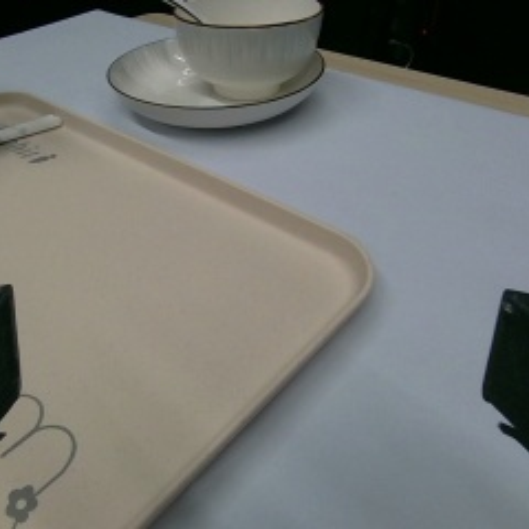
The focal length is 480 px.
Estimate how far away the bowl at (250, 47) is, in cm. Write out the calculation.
Physical span ≈ 9.9 cm
Edges: (181, 50), (314, 50)
Span in pixels = 314 − 181 = 133 px
Distance = focal length × physical span / span in pixels = 480 × 9.9 / 133 = 35.7 cm
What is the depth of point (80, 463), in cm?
17.9
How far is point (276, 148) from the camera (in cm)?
34.1
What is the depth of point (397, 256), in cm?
25.2
